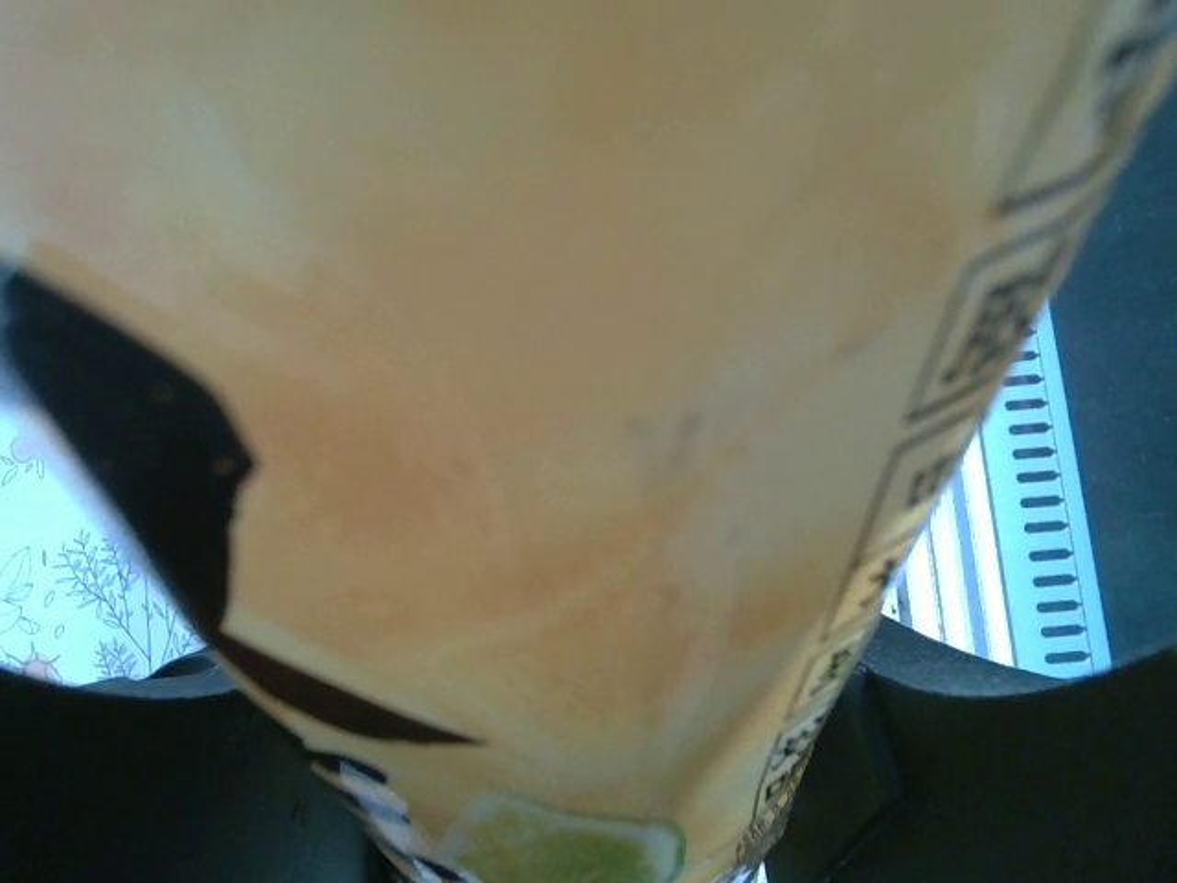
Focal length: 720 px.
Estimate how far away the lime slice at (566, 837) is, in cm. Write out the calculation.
Actual span ≈ 2.5 cm
Endpoints: (445, 837), (683, 837)
Span in pixels = 683 − 445 = 238 px
Distance from the camera = focal length × actual span / span in pixels = 720 × 2.5 / 238 = 7.6 cm
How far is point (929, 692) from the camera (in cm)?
6.1
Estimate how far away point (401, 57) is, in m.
0.036
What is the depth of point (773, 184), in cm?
3.9
